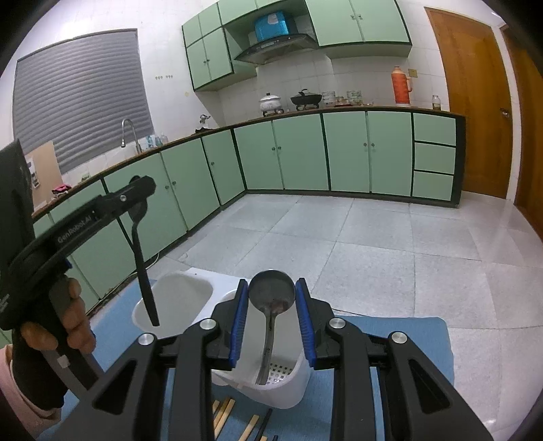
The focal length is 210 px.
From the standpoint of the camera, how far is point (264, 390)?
96 mm

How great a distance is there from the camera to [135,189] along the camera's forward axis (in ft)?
0.46

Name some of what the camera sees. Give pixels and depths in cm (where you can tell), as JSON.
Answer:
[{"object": "metal spoon", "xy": [272, 292], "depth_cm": 12.1}, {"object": "white holder", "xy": [272, 383]}]

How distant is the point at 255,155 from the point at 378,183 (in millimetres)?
1242

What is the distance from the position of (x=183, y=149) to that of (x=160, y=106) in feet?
2.82

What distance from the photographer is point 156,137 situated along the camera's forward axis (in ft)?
5.83

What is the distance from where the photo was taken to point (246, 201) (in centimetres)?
216.4

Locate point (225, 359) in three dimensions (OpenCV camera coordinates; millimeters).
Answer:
(-17, 47, 65)

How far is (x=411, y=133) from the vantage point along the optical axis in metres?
1.21

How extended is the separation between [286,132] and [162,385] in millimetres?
1965

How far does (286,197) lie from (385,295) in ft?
4.67

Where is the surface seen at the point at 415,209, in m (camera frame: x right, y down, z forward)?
(1.184, -0.183, 1.408)

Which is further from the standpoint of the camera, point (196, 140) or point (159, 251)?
point (196, 140)

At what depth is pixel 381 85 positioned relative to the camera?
4.878 feet

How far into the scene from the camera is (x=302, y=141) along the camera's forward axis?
174.0cm

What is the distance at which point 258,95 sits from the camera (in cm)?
218.5

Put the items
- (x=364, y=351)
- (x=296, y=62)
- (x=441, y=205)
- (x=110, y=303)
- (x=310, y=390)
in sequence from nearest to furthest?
(x=364, y=351) < (x=310, y=390) < (x=110, y=303) < (x=441, y=205) < (x=296, y=62)

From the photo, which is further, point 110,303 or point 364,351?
point 110,303
